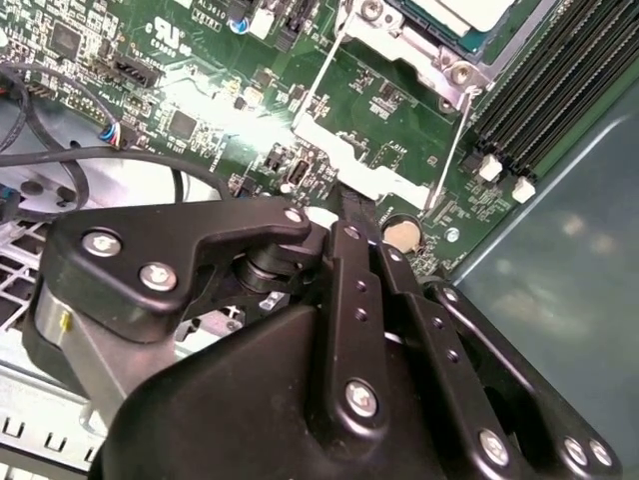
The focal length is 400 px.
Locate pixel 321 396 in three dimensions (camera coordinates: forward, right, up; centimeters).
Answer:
(6.2, 0.1, -2.5)

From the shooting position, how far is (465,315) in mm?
113

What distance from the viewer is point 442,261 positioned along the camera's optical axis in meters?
0.221

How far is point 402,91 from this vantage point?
17.7cm

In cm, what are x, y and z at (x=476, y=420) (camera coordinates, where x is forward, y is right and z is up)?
(7.0, 2.8, -3.2)

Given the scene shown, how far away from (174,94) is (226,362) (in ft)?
0.501

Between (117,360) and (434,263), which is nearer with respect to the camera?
(117,360)

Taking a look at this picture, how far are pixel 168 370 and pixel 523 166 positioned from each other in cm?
17.8

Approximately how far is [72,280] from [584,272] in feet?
0.551

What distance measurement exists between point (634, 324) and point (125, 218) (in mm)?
152

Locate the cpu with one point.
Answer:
[463, 11]

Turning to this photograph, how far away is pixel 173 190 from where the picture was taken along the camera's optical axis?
0.720 ft

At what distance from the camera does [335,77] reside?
6.88 inches

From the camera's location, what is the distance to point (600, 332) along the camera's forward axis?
0.136 metres

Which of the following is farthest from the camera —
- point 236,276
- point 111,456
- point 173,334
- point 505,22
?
point 505,22

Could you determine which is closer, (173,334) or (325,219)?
(173,334)

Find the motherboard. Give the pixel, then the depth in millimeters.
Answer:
(189,95), 181 millimeters

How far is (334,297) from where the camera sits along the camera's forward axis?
0.086 m

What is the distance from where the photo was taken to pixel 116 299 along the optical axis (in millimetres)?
65
